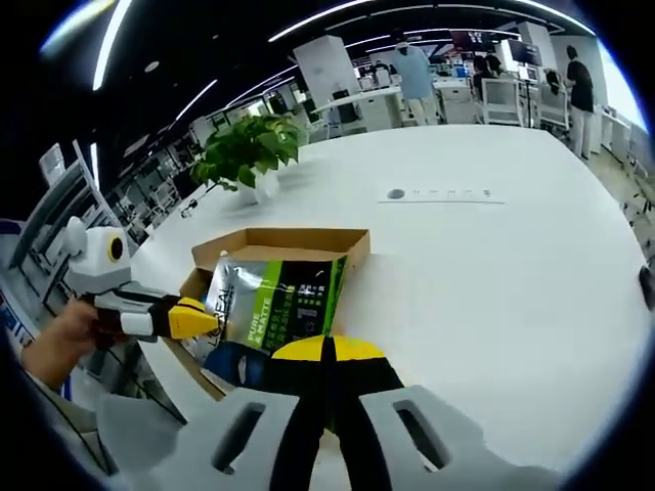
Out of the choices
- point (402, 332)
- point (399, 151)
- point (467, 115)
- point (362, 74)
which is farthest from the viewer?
point (362, 74)

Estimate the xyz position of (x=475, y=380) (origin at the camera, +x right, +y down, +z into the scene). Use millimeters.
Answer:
(164, 155, 161)

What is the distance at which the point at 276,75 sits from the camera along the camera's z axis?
15.255ft

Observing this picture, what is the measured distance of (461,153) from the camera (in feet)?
1.691

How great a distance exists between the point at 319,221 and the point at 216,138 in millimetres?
398

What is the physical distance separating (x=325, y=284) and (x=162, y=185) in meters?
5.873

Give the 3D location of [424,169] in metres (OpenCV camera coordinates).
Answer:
(0.256, -0.194, 0.515)

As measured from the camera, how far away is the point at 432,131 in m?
0.711

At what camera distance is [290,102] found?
16.977 feet

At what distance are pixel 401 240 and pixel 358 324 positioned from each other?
0.547 ft

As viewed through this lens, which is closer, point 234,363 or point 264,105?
point 234,363

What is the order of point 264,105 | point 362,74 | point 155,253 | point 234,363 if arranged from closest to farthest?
1. point 234,363
2. point 155,253
3. point 362,74
4. point 264,105

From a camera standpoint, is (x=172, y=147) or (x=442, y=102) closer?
(x=442, y=102)

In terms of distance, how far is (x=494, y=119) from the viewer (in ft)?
4.786

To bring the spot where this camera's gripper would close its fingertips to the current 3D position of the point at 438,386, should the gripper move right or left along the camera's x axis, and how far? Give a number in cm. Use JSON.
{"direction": "right", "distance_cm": 11.1}

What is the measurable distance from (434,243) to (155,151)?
7192mm

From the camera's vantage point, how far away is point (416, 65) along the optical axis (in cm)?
165.6

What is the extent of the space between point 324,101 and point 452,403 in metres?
5.959

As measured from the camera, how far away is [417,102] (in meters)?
2.039

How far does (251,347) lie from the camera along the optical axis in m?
0.150

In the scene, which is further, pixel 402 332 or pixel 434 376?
pixel 402 332

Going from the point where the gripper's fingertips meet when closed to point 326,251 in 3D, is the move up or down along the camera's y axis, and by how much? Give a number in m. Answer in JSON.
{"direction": "up", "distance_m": 0.038}

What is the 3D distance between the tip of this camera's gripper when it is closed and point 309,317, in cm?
3.3

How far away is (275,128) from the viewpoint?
595 millimetres

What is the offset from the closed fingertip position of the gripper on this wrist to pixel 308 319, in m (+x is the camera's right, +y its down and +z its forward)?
(-0.026, 0.001, 0.022)

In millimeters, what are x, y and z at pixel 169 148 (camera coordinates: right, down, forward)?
(-4739, -2766, 4687)

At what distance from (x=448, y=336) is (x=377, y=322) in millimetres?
98
